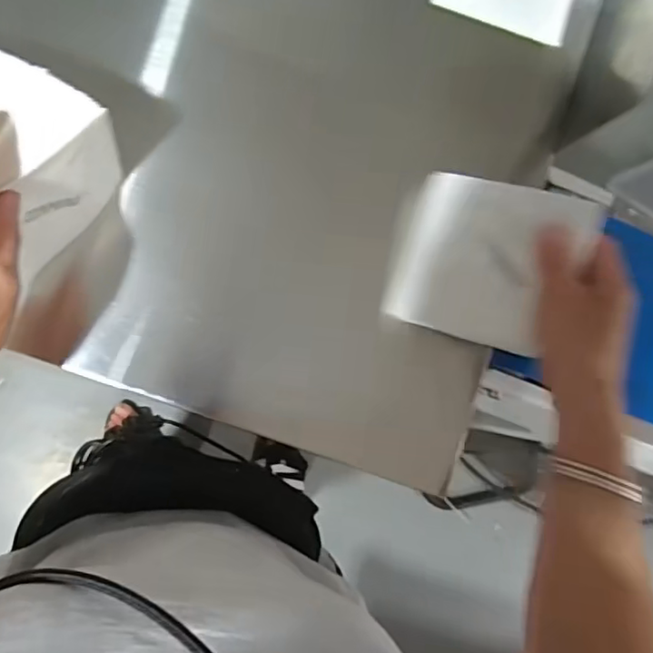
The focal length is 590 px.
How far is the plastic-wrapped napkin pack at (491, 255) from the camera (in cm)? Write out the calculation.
Edges: (416, 192), (594, 242)
Physical size ≈ 14.4 cm
Size in pixels = √((594 - 416)² + (242 - 192)²) = 185 px
Distance = focal length × physical size / size in pixels = 590 × 14.4 / 185 = 45.9 cm
